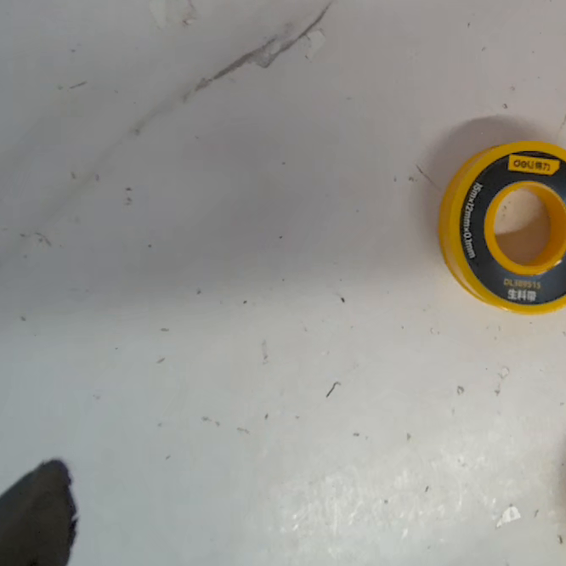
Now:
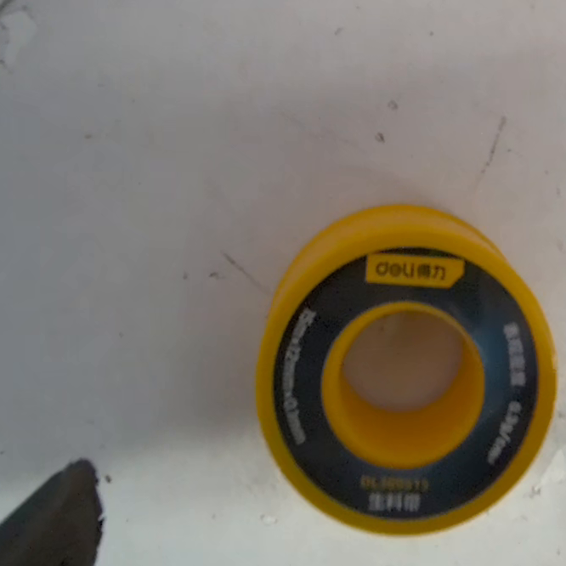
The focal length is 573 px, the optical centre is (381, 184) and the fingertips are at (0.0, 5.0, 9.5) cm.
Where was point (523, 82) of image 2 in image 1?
out of view
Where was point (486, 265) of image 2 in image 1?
out of view
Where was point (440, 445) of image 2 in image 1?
[546, 265]
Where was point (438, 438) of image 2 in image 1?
[545, 262]
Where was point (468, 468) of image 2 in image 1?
[562, 277]
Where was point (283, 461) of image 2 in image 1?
[460, 270]
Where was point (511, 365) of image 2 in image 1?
out of view
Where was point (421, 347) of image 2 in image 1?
[527, 225]
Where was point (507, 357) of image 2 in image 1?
out of view
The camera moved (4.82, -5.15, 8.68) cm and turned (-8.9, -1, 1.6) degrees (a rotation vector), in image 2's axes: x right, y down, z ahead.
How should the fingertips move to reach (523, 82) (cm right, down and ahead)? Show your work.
In image 1: out of view, so can't triangulate
Depth: about 11.6 cm
Right of the camera: about 2.9 cm
Down from the camera: about -1.9 cm
From the fingertips = (right, down, depth) - fingertips = (2.9, -1.9, 11.6) - (0.0, 5.0, 9.5) = (2.9, -6.9, 2.1) cm
Is that point where the fingertips would close? no
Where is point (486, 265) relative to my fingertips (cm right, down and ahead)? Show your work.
In image 1: out of view, so can't triangulate
Depth: about 10.1 cm
Right of the camera = (x - centre x) * depth / focal length = (486 - 381) * 10.1 / 573 = 1.9 cm
Down from the camera = (y - centre y) * depth / focal length = (265 - 184) * 10.1 / 573 = 1.4 cm
From the fingertips = (right, down, depth) - fingertips = (1.9, 1.4, 10.1) - (0.0, 5.0, 9.5) = (1.9, -3.6, 0.6) cm
Is that point where the fingertips would close? no
